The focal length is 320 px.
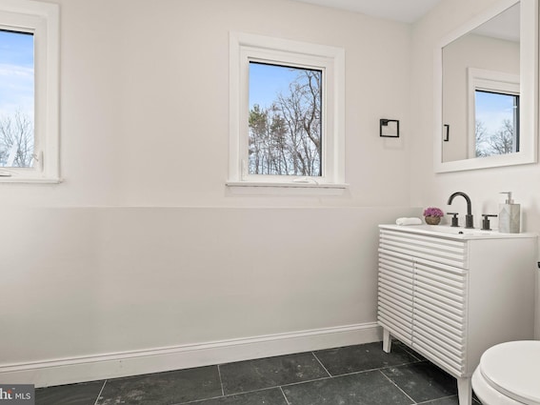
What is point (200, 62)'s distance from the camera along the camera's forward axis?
1997 millimetres

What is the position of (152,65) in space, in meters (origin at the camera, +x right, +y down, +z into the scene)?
(-0.71, -0.83, 1.92)

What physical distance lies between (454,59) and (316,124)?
3.20ft

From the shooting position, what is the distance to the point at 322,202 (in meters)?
2.24

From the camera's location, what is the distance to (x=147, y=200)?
1.92 m

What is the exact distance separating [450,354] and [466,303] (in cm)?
28

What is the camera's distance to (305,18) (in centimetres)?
219

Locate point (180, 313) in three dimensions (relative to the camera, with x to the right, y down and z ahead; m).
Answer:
(-0.54, 0.68, 1.94)

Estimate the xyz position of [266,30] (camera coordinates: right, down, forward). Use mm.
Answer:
(-25, -1148, 2112)

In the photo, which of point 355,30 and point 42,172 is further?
point 355,30

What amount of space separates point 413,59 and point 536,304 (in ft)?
6.02

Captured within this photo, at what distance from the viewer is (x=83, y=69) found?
1.82m

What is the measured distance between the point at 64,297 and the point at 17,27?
1.52 m

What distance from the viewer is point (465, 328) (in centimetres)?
147

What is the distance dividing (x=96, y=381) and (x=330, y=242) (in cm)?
162

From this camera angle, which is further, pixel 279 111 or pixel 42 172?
pixel 279 111

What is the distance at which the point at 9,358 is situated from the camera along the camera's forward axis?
1706 mm

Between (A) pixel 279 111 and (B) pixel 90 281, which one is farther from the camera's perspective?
(A) pixel 279 111

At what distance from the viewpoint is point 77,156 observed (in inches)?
71.8

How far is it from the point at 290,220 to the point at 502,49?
1.54 metres

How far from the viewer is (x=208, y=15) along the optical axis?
2.00 metres
